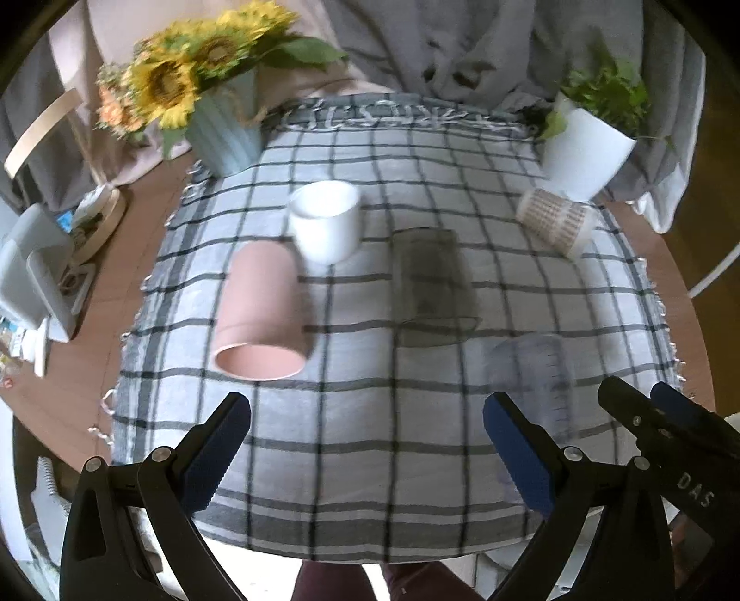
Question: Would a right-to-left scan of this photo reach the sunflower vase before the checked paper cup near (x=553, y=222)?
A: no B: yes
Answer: A

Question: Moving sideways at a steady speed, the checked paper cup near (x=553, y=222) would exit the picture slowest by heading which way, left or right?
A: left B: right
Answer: A

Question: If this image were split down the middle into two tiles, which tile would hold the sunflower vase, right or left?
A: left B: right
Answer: A

